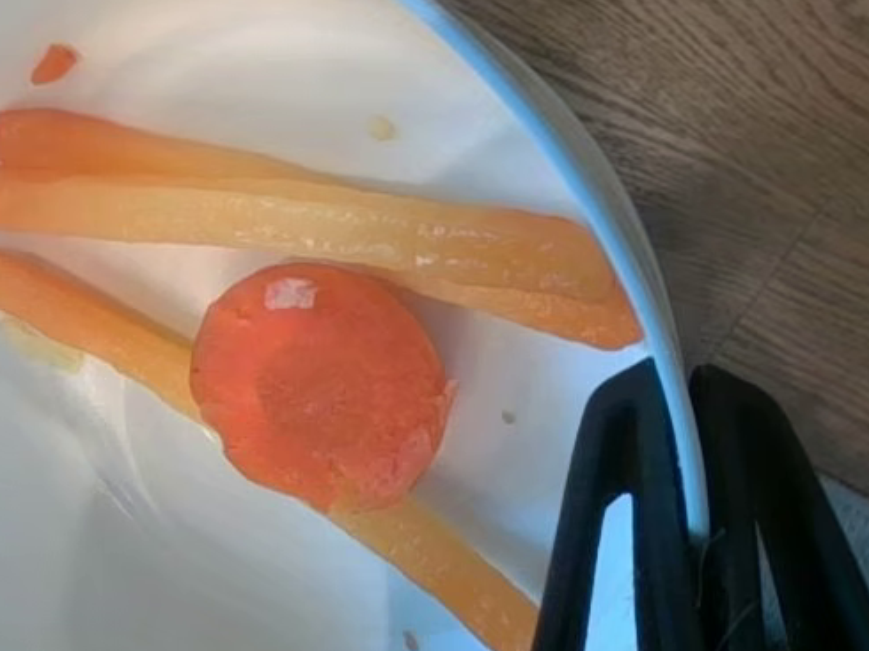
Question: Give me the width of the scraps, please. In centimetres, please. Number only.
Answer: 3

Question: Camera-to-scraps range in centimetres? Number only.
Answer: 13

